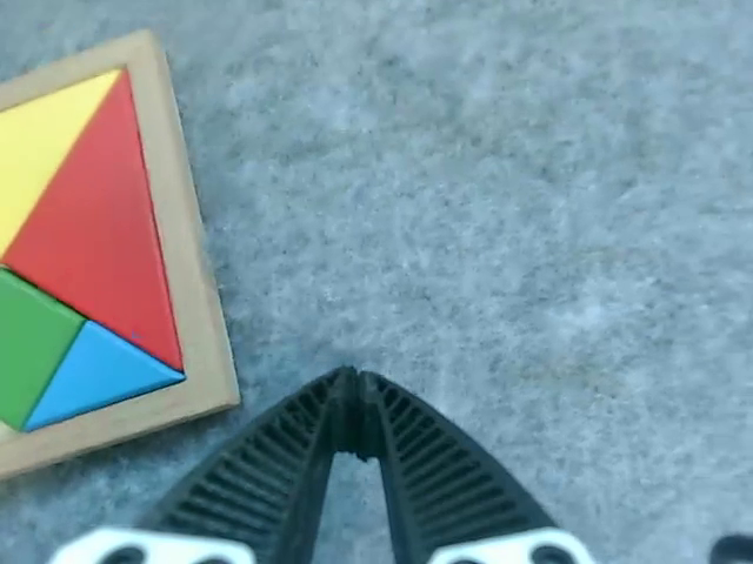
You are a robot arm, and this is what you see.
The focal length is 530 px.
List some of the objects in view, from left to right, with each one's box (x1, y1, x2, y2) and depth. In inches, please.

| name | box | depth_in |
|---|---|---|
| wooden tangram puzzle | [0, 32, 239, 477] | 5.8 |
| yellow triangle block | [0, 70, 120, 260] | 6.5 |
| green block | [0, 268, 85, 430] | 5.9 |
| red triangle block | [2, 70, 182, 370] | 6.1 |
| blue triangle block | [24, 321, 185, 431] | 5.7 |

